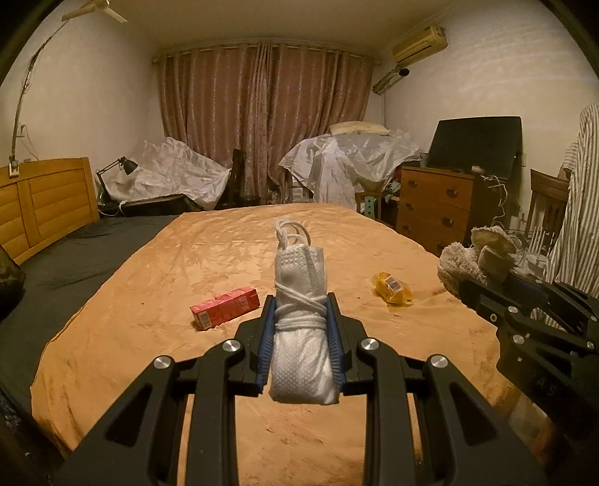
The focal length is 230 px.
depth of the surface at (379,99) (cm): 251.5
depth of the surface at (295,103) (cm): 234.0
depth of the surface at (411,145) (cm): 198.5
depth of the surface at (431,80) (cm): 156.7
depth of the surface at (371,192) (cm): 209.7
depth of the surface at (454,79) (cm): 127.7
